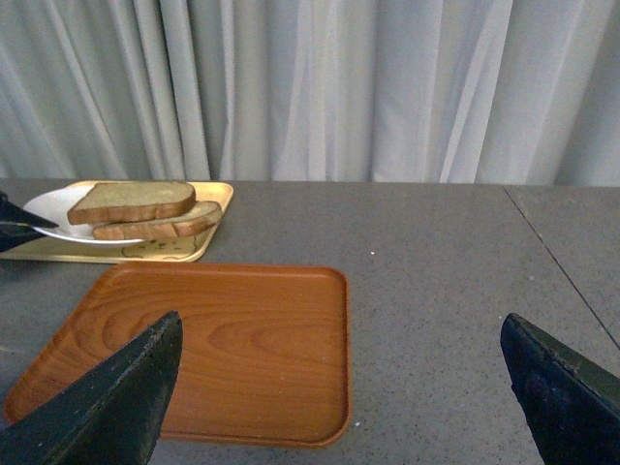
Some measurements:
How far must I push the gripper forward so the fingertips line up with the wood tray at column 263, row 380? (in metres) Around 0.171 m to go.
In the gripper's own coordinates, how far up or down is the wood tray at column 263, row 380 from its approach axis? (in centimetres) You'd move 22.9 cm down.
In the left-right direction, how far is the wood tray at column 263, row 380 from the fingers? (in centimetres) 5.2 cm left, more or less.
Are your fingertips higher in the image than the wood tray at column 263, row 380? Yes.
